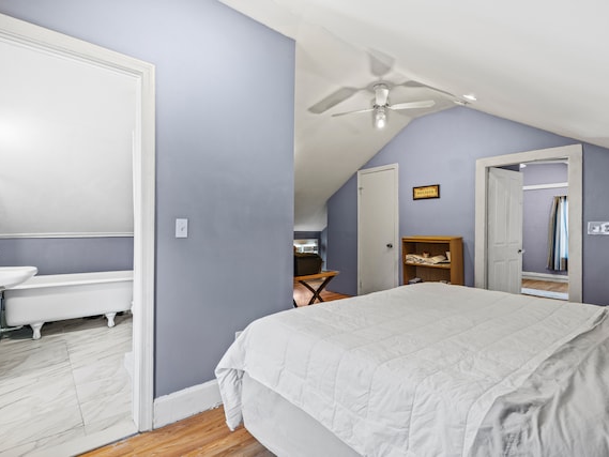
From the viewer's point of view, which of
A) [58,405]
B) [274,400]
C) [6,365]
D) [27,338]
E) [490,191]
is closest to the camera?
[274,400]

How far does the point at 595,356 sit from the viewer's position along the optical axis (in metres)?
1.15

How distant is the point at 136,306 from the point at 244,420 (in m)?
0.90

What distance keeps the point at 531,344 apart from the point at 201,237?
183 centimetres

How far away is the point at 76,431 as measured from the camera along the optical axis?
193 centimetres

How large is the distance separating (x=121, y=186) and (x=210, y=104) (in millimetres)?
2438

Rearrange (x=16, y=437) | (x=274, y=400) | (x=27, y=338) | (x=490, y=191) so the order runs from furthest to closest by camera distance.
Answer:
1. (x=490, y=191)
2. (x=27, y=338)
3. (x=16, y=437)
4. (x=274, y=400)

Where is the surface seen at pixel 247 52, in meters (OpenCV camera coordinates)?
(-0.40, -1.25, 2.32)

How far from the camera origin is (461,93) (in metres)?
2.84

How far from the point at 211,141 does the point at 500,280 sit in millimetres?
3825

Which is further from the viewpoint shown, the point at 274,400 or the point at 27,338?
the point at 27,338

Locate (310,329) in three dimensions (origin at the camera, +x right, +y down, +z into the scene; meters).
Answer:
(0.03, 0.47, 1.52)

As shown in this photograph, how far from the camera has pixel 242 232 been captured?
2.33 meters

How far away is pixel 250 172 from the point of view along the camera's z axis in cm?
237

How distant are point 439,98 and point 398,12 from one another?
271 cm

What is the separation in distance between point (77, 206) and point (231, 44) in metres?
2.94

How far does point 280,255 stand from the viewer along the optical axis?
254cm

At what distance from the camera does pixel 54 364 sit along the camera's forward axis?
111 inches

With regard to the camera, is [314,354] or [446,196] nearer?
[314,354]

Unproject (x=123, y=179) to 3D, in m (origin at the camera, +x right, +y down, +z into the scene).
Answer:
(-2.17, -0.59, 3.92)

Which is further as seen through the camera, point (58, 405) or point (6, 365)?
point (6, 365)

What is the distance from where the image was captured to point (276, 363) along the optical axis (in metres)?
1.49

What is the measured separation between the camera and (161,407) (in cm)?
195
